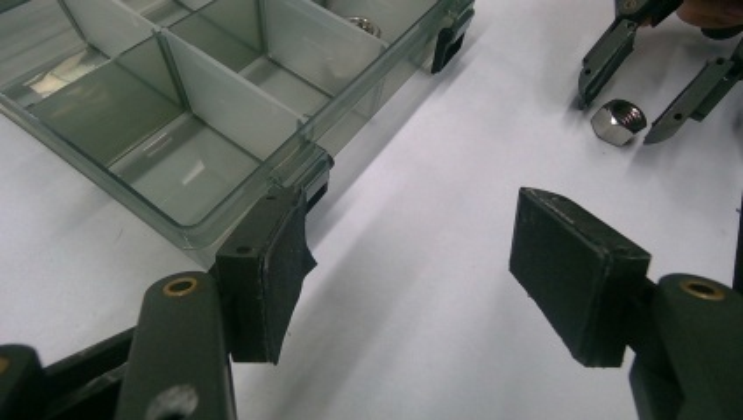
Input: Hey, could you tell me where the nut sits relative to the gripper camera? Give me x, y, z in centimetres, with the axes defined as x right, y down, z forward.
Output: (12.3, -4.5, 18.8)
